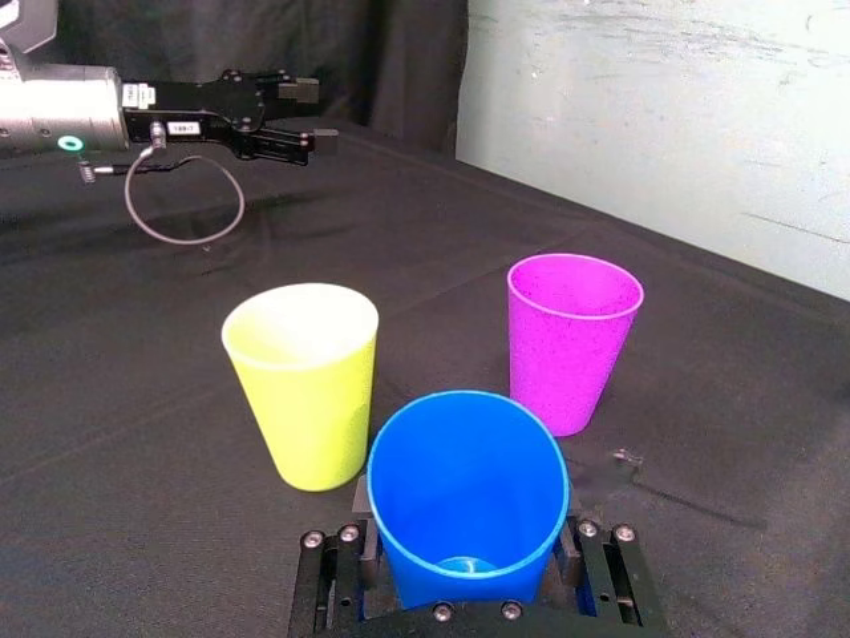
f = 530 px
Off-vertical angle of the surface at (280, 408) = 9°
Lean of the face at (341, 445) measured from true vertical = 9°
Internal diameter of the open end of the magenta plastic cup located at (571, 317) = 2.5 in
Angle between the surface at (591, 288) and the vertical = 8°
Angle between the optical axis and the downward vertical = 57°
